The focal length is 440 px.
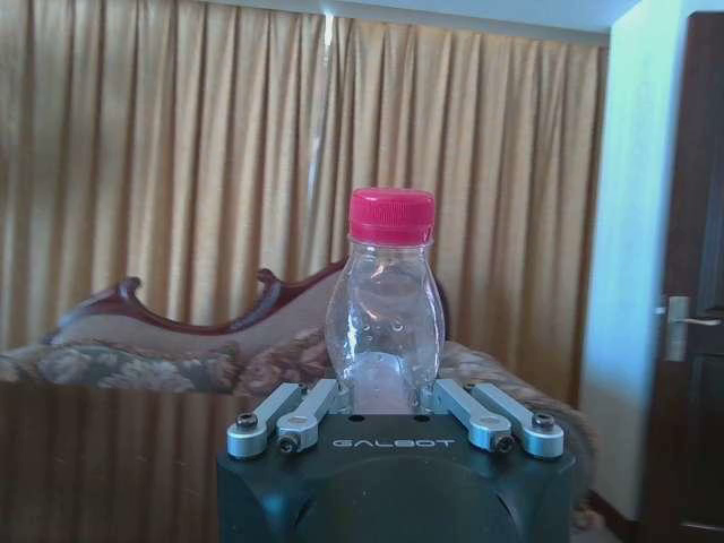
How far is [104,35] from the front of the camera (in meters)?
2.314

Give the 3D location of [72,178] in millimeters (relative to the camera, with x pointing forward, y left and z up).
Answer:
(2334, 1512, 512)

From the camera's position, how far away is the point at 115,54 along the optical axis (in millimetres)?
2324

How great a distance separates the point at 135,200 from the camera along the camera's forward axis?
7.770ft

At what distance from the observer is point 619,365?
1858 mm

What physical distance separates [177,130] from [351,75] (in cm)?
99.2

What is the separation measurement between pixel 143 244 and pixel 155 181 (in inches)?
13.62

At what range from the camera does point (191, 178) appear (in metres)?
2.371

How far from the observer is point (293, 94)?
7.789ft

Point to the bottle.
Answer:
(385, 312)

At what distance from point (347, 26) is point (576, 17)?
1153 millimetres

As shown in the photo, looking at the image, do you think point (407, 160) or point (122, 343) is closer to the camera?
point (122, 343)

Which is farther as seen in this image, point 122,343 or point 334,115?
point 334,115

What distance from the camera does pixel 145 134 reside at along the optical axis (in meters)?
2.352

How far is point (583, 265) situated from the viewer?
2503 millimetres

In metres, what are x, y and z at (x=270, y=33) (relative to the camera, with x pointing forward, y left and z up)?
(2.372, 0.466, 1.301)

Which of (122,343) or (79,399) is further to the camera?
(122,343)

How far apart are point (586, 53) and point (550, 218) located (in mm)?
974
